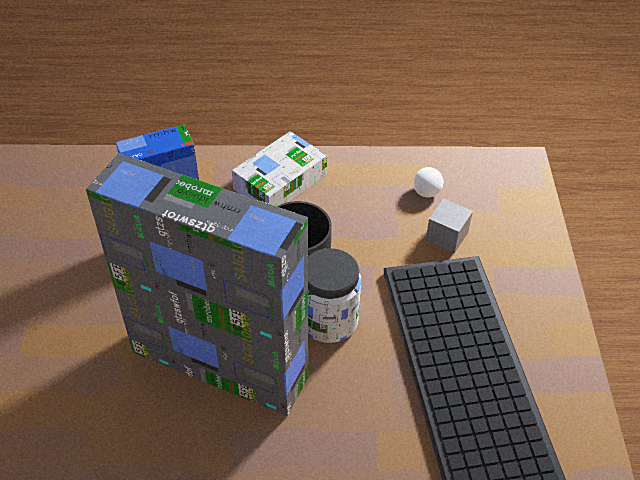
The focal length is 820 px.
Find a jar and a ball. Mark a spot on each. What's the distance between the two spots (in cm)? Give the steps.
Jar: pixel (332, 295), depth ≈ 94.7 cm
Ball: pixel (428, 182), depth ≈ 115.7 cm
Difference across the image ≈ 20.0 cm
Depth difference = 115.7 - 94.7 = 21.0 cm
Distance = √(difference across the image² + depth difference²) = √(20.0² + 21.0²) = 29.0 cm
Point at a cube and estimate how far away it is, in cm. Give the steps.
Position in the image: (448, 225)
Edge pixels: (439, 246), (457, 205)
Span in pixels = √((457 - 439)² + (246 - 205)²) = 45 px
Real span ≈ 6.1 cm
Distance = focal length · real span / span in pixels = 820 · 6.1 / 45 = 111.2 cm
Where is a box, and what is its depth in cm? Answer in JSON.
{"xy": [280, 171], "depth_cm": 116.4}
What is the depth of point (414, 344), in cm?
100.1
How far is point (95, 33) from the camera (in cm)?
247.1
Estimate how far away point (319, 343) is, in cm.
102.0
